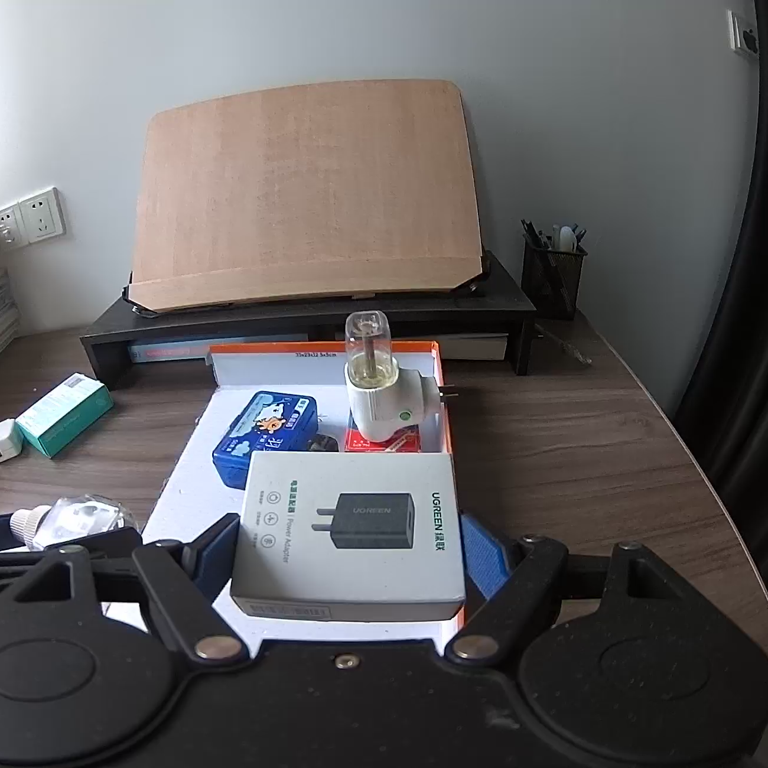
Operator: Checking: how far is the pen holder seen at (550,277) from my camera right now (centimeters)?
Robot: 51.3 cm
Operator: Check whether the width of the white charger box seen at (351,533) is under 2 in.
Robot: no
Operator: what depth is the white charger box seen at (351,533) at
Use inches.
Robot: 5.0 in
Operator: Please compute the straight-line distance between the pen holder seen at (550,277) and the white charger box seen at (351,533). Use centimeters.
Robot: 51.4 cm
